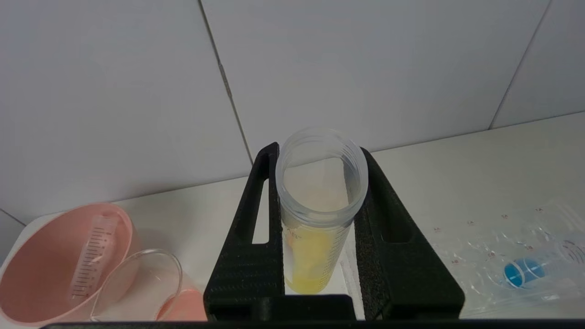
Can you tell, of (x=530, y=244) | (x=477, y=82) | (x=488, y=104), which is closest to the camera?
(x=530, y=244)

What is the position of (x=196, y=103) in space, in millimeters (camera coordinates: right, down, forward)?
(-122, -77, 385)

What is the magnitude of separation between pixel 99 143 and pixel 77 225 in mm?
116

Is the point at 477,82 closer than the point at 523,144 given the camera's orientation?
Yes

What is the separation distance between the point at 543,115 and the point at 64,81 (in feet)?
2.293

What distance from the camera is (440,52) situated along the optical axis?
1.250 ft

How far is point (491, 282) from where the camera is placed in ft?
1.100

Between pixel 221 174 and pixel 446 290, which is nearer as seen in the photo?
pixel 446 290

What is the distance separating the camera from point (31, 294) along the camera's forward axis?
34.9cm

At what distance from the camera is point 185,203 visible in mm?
476

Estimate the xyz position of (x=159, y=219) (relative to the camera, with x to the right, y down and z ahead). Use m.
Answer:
(-0.204, 0.090, 0.460)

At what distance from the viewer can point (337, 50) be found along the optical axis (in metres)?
0.361

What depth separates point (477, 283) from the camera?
1.104 feet

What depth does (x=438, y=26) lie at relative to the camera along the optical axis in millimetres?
355

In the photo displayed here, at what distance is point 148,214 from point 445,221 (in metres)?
0.442

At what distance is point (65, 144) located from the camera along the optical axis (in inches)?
15.59

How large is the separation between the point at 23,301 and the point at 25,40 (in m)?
0.290
